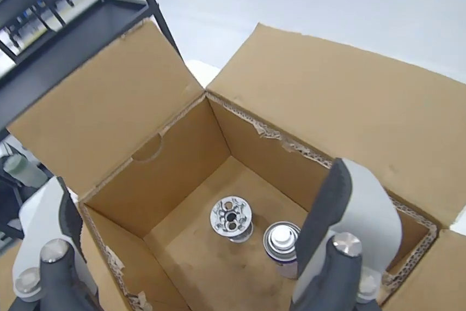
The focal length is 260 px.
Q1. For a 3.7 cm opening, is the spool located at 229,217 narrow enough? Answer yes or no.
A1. no

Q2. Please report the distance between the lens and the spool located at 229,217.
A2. It's roughly 373 mm from the lens.

